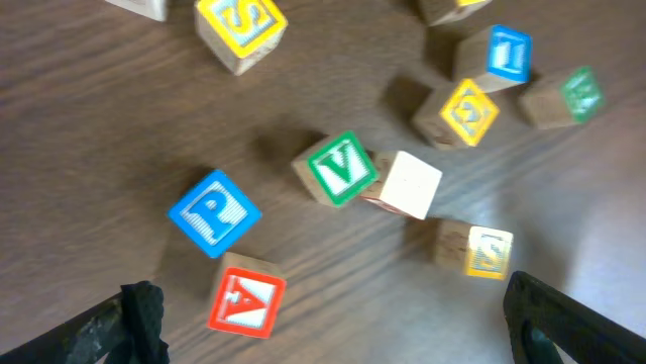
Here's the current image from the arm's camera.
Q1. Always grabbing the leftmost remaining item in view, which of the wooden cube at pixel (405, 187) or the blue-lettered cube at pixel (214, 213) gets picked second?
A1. the wooden cube

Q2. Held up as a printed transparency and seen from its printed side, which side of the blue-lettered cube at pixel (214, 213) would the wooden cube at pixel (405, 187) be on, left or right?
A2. right

